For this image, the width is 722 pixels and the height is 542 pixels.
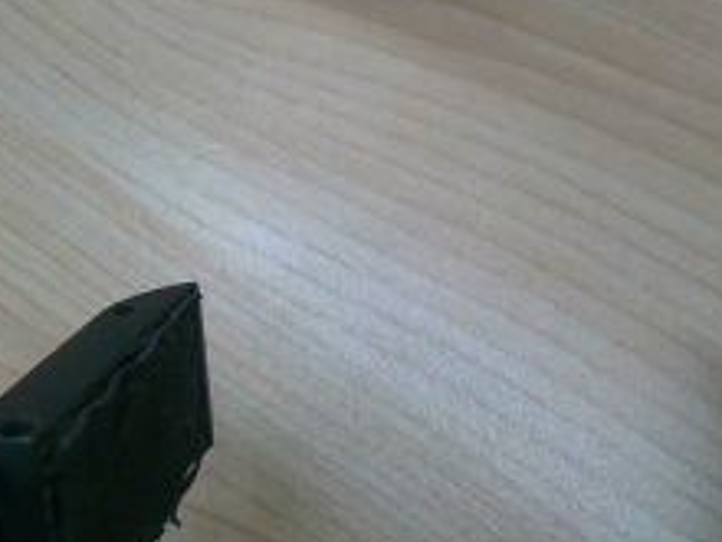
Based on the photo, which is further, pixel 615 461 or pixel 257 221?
pixel 257 221

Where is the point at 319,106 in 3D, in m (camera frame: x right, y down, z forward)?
(-0.008, -0.032, 0.141)

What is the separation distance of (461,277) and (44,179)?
0.279ft

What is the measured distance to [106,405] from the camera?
0.235 ft

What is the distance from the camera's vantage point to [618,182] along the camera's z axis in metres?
0.121

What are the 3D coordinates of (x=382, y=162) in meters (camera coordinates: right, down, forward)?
(0.004, -0.020, 0.133)

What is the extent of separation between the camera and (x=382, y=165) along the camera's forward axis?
0.133m

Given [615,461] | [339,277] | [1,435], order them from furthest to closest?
[339,277]
[615,461]
[1,435]

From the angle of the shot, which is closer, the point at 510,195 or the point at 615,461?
the point at 615,461

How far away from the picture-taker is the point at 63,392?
69 mm

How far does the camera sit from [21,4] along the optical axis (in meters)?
0.169

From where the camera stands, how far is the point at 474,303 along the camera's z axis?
0.117 m

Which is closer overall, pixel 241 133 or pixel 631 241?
pixel 631 241

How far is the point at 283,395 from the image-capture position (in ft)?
0.380

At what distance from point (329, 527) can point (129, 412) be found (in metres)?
0.043

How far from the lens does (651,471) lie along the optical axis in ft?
0.330

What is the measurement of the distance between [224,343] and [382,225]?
0.110ft

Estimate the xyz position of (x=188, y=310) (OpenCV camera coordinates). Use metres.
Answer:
(-0.021, 0.005, 0.090)

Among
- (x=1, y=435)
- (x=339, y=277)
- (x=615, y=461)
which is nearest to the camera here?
(x=1, y=435)

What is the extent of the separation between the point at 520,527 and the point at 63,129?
0.383 feet

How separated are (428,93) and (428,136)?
10 mm

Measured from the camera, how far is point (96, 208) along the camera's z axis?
0.140 metres
